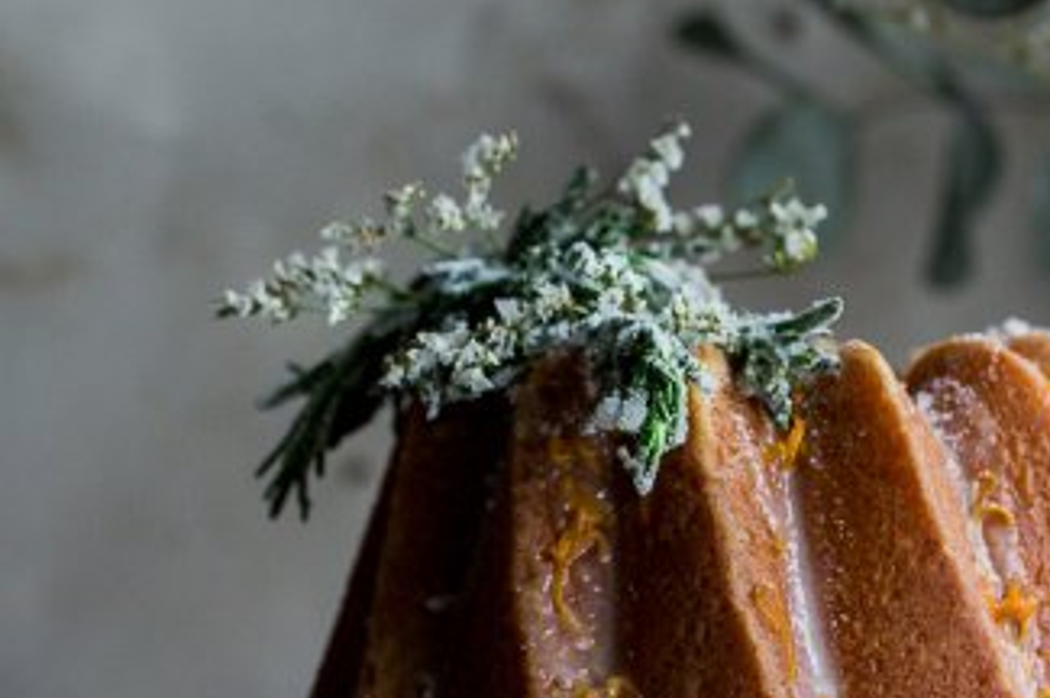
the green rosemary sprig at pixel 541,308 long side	13 cm
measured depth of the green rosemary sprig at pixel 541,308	94 cm
